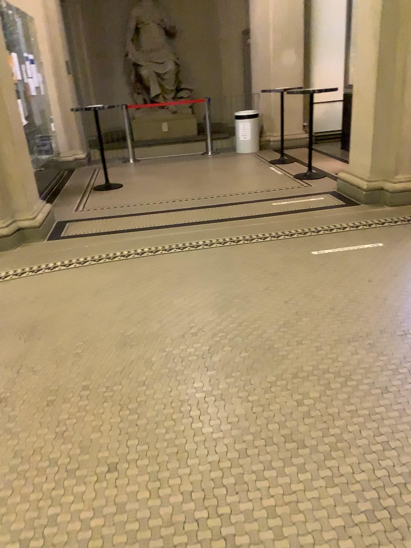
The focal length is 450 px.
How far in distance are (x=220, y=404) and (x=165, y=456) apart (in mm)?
369

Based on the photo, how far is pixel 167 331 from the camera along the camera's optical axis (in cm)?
270

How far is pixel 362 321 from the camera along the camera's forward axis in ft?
8.65

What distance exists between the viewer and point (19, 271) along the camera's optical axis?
374 cm

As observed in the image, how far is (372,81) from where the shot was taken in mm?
4477

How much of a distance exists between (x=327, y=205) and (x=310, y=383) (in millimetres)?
3123

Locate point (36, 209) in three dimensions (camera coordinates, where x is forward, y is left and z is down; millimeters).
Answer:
(4570, 1694, -586)

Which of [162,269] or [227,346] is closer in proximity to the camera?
[227,346]

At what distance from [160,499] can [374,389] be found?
1.07 metres

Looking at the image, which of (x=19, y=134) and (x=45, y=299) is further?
(x=19, y=134)

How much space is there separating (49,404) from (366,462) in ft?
4.62

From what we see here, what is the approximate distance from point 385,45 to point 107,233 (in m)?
3.24

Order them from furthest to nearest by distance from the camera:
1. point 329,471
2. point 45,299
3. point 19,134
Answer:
point 19,134, point 45,299, point 329,471

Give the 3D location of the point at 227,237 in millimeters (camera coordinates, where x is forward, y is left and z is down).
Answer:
(4168, -205, -279)

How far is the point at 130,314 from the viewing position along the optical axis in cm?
294

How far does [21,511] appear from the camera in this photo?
1.61 metres

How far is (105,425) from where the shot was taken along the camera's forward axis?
77.8 inches

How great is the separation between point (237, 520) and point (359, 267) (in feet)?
7.42

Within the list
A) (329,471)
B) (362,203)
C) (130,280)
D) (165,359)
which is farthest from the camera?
(362,203)

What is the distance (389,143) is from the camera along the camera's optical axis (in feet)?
15.2

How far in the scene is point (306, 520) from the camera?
1.50 metres

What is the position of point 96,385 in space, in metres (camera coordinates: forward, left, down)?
(2.25, 0.54, 0.58)

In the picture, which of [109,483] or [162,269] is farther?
[162,269]
